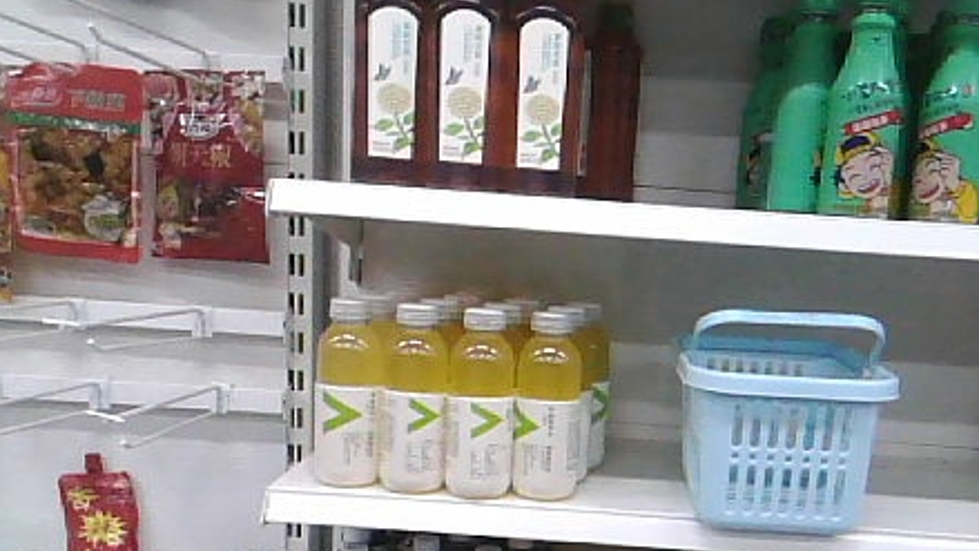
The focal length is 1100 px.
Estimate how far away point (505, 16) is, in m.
1.038
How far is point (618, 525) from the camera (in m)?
1.067
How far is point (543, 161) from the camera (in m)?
1.047
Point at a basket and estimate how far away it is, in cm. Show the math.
Location: (779, 411)
Opposite edges: (686, 419), (875, 425)
Apparent size = √((875 − 686)² + (425 − 419)²) = 189 px
Actual size ≈ 17.4 cm
Depth = focal length × actual size ÷ apparent size = 1100 × 17.4 ÷ 189 = 101.3 cm
